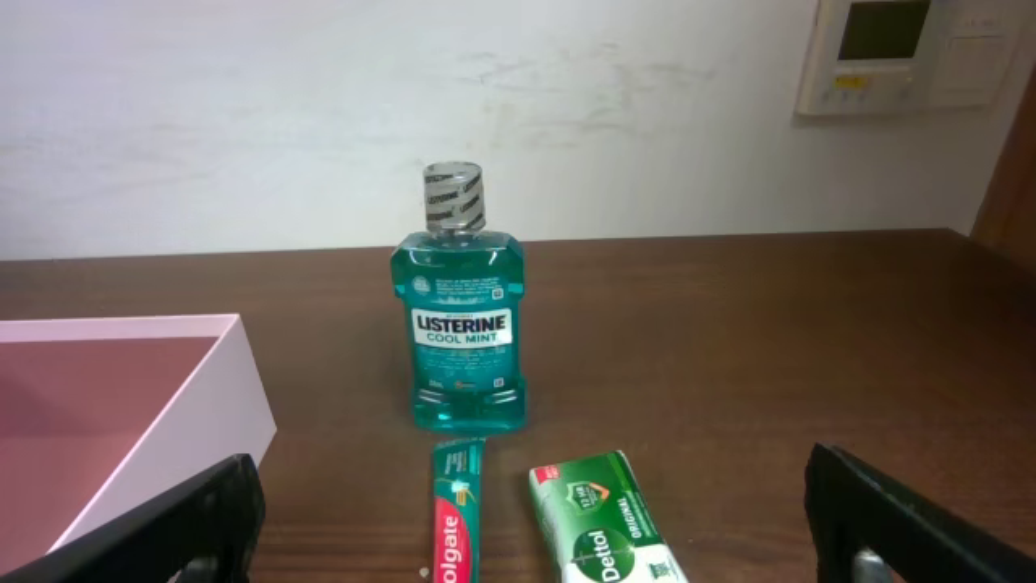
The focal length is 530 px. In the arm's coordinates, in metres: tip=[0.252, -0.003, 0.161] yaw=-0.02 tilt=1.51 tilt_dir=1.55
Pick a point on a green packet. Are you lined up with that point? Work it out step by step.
Green packet: pixel (606, 543)
Going straight down, the gripper lands: below the picture
Offset right in the picture ~ 0.041 m
Offset up in the picture ~ 0.096 m
Picture right, in the arm's axes = (cos(yaw), sin(yaw)) = (cos(-0.02), sin(-0.02)) = (1.000, -0.020)
Picture up, in the arm's axes = (-sin(yaw), cos(yaw)) = (0.020, 1.000)
Move = offset right * picture right + offset up * picture up = 0.041 * (1.000, -0.020) + 0.096 * (0.020, 1.000) = (0.043, 0.095) m
Goal = tip + move = (0.252, -0.003) + (0.043, 0.095) = (0.295, 0.092) m
Distance to move = sqrt(0.043**2 + 0.095**2) = 0.104 m
Lined up (within 0.02 m)? 0.104 >= 0.02, so no
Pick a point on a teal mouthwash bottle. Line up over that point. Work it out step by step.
Teal mouthwash bottle: pixel (458, 264)
Going straight down, the gripper lands: below the picture
Offset right in the picture ~ -0.032 m
Offset up in the picture ~ 0.202 m
Picture right, in the arm's axes = (cos(yaw), sin(yaw)) = (cos(-0.02), sin(-0.02)) = (1.000, -0.020)
Picture up, in the arm's axes = (-sin(yaw), cos(yaw)) = (0.020, 1.000)
Move = offset right * picture right + offset up * picture up = -0.032 * (1.000, -0.020) + 0.202 * (0.020, 1.000) = (-0.028, 0.203) m
Goal = tip + move = (0.252, -0.003) + (-0.028, 0.203) = (0.224, 0.200) m
Distance to move = sqrt((-0.028)**2 + 0.203**2) = 0.205 m
Lined up to begin with (within 0.02 m)? 0.205 >= 0.02, so no
